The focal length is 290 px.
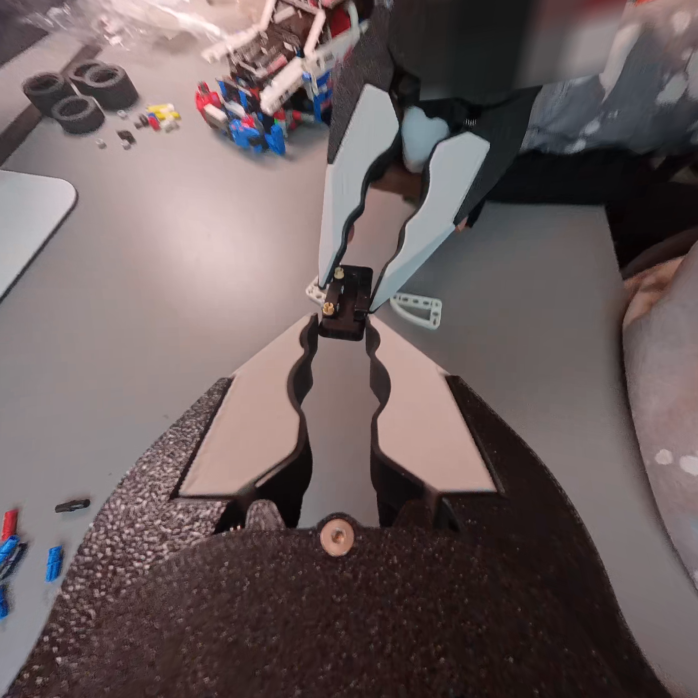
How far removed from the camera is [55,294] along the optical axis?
0.768 ft

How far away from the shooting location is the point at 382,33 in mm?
142

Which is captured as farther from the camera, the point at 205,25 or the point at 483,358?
the point at 205,25

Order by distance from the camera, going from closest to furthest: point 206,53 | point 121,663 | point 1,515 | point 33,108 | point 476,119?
point 121,663 → point 476,119 → point 1,515 → point 206,53 → point 33,108

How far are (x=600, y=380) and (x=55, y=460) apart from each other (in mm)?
363

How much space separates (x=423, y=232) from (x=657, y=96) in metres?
0.229

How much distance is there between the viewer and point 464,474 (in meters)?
0.067

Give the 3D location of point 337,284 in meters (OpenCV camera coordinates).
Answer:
(-0.006, -0.036, 0.164)

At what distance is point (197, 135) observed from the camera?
0.309 meters

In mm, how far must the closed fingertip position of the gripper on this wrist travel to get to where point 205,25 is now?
439

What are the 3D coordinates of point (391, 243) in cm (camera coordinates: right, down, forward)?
(3.6, -9.0, 25.1)

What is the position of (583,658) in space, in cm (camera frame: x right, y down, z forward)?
(3.1, 4.2, 3.9)

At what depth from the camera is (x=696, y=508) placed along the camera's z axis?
0.490ft

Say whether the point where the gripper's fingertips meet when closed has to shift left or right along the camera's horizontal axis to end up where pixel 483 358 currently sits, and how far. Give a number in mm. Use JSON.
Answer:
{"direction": "right", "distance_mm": 96}

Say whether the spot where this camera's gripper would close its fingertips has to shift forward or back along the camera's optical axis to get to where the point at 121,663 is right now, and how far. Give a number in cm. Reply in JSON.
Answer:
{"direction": "back", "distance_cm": 11.4}

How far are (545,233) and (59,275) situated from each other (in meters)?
0.410

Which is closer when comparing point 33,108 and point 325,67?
point 325,67

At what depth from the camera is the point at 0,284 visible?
9.23 inches

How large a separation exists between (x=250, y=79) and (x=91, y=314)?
273mm

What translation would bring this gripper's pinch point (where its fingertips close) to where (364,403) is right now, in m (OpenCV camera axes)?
(0.010, 0.051, 0.046)

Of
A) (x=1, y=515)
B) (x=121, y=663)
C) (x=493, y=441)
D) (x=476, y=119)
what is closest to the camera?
(x=121, y=663)

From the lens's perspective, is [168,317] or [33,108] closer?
[168,317]

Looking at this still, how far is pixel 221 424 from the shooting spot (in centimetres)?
7.8

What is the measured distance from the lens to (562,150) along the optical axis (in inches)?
9.86

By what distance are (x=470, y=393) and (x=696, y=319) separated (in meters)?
0.185

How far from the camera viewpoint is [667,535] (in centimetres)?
16.6

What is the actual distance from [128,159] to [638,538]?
50.5cm
